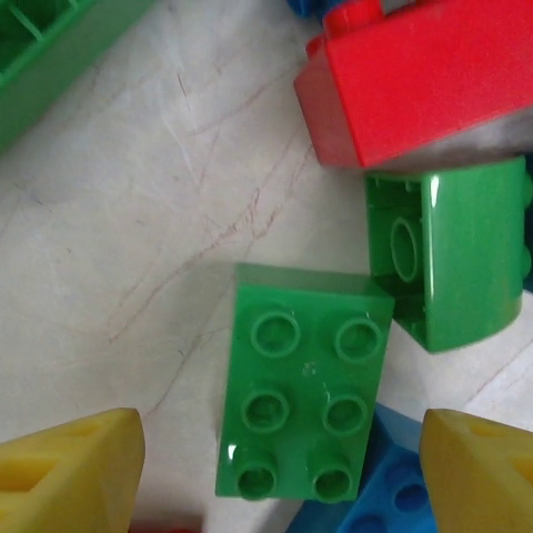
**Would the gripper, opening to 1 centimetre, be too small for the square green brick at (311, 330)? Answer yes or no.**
Yes.

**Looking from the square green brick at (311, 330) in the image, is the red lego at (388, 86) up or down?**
Up.

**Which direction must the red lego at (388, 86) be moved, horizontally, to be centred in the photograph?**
Left.

